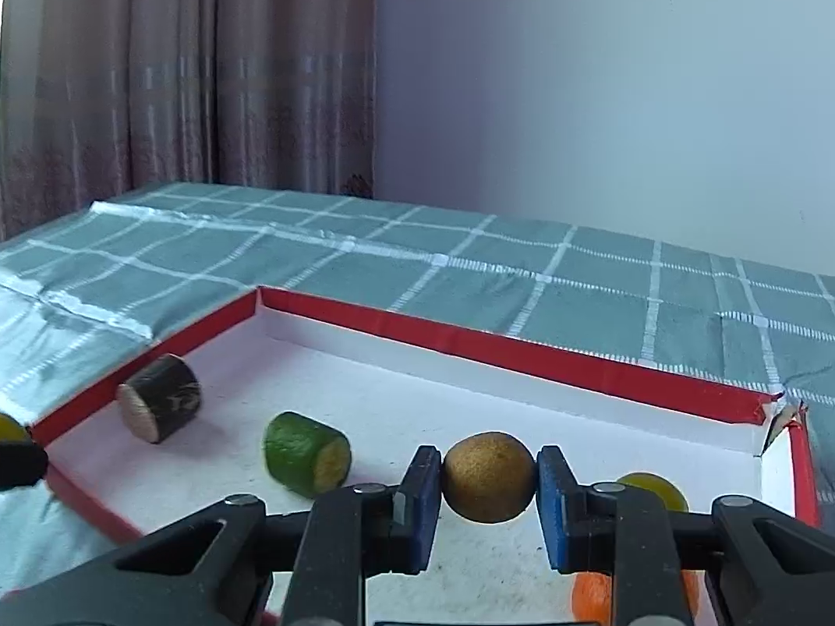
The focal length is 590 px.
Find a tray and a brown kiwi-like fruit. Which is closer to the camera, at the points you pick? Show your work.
Tray: at (396, 380), depth ≈ 32.3 cm
Brown kiwi-like fruit: at (486, 472), depth ≈ 12.5 cm
Depths: 12.5 < 32.3
Closer to the camera: brown kiwi-like fruit
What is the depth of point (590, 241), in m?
0.577
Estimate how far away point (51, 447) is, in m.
0.211
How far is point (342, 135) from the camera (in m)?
1.321
